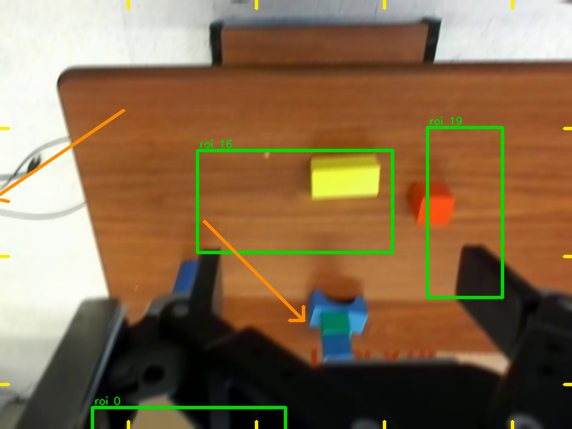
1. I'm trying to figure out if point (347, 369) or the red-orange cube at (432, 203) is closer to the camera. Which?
point (347, 369)
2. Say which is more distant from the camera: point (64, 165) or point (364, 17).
point (64, 165)
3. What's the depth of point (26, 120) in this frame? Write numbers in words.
one hundred twenty centimetres
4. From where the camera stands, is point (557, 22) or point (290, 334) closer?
point (290, 334)
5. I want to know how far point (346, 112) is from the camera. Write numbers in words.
forty centimetres
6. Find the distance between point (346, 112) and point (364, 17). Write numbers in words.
seventy-eight centimetres
